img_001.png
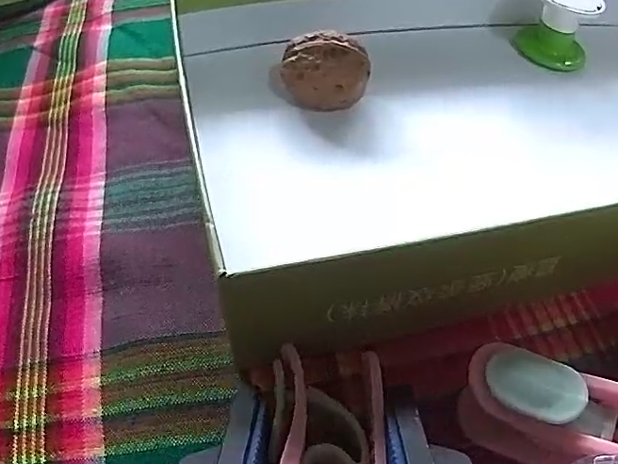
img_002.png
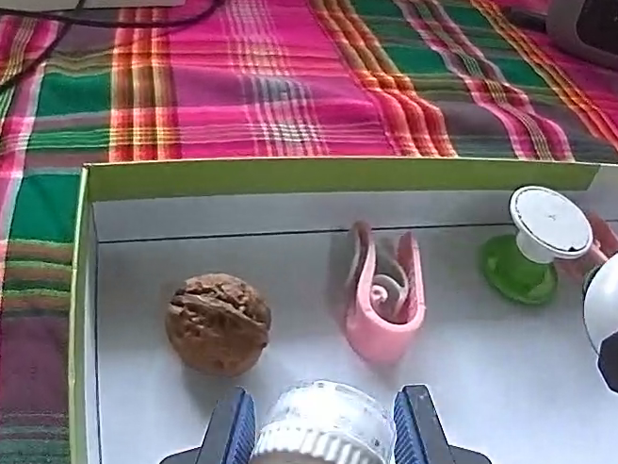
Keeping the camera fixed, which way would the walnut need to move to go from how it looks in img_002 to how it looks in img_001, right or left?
right
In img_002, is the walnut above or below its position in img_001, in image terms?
below
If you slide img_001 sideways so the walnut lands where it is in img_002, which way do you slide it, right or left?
left
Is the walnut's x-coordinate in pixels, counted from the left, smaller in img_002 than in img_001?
yes
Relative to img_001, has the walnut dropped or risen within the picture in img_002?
dropped
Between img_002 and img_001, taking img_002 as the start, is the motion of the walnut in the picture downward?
no
